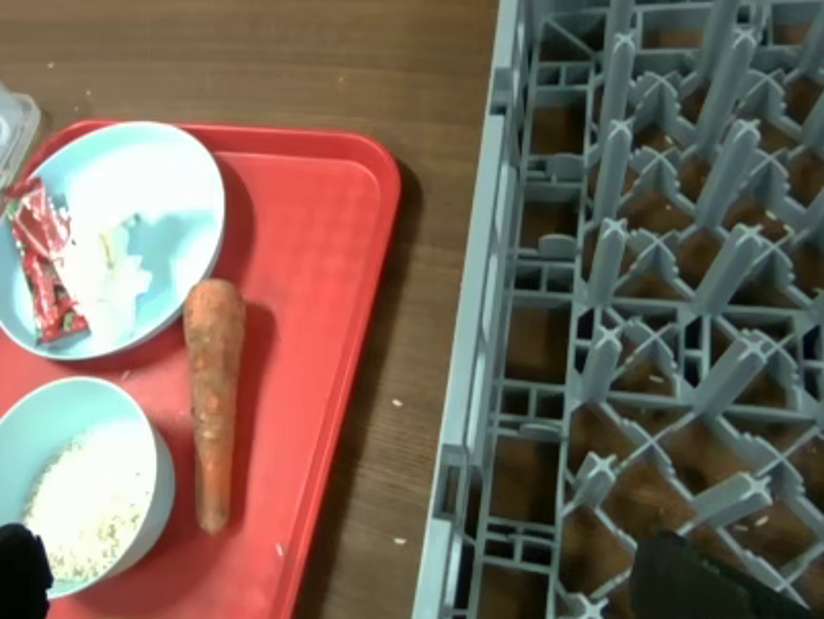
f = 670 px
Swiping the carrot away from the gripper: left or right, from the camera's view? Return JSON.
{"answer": "left"}
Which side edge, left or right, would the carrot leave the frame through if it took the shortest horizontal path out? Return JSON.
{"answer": "left"}
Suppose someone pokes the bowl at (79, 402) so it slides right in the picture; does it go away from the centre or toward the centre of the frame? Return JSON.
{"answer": "toward the centre"}
